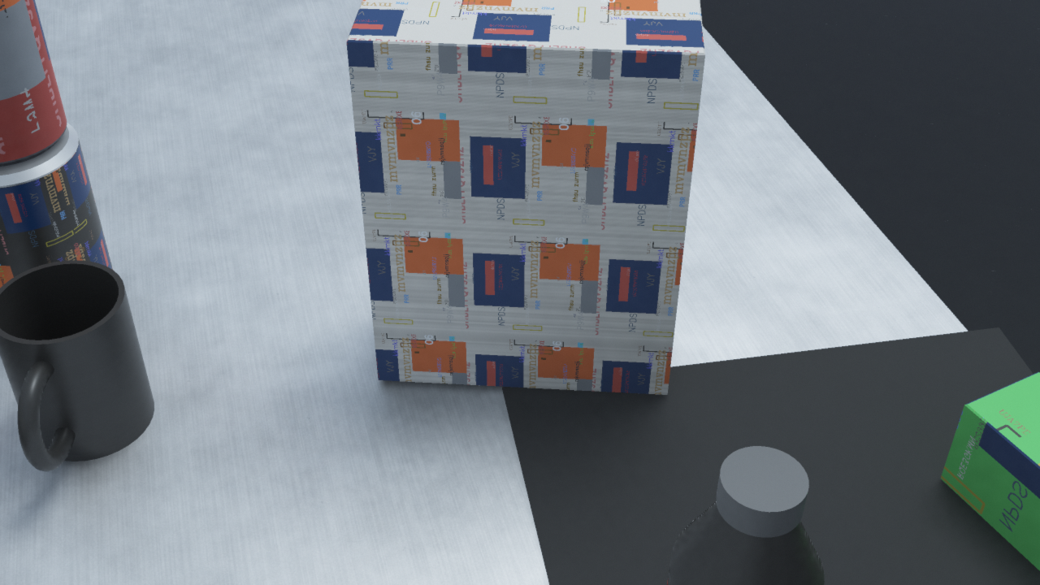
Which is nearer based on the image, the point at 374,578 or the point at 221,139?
the point at 374,578

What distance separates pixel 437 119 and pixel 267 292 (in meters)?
0.22

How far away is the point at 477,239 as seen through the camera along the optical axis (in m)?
0.61

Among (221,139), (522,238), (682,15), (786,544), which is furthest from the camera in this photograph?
(221,139)

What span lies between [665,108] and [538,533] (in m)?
0.21

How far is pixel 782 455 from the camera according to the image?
1.392 ft

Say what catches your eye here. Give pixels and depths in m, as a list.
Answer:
- box (526,187): 0.593 m

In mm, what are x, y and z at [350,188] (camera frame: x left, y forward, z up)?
(115, 832, 71)

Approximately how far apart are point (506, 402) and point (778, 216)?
25.1 centimetres

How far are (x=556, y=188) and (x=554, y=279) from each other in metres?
0.06

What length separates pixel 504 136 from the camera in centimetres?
57.6

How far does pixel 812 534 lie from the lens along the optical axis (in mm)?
599

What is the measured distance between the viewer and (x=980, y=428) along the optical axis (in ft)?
1.93

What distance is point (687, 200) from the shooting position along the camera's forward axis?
23.28 inches

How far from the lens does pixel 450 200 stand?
23.66 inches

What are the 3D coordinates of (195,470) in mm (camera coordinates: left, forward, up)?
(168, 632, -92)

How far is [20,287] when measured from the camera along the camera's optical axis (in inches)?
24.66

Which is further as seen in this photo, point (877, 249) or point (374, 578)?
point (877, 249)
